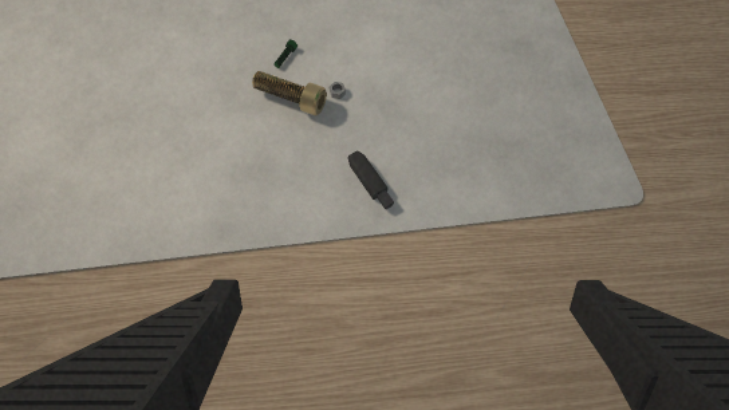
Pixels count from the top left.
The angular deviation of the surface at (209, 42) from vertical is 90°.
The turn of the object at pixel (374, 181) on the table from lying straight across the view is 58°.
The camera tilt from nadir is 22°.
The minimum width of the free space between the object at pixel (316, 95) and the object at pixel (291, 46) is 1.8 centimetres.
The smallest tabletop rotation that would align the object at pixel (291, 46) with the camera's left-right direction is 65°.
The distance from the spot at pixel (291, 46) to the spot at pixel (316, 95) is 7.6 centimetres.
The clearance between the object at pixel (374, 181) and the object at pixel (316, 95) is 4.8 centimetres.
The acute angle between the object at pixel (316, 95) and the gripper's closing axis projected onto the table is 22°.
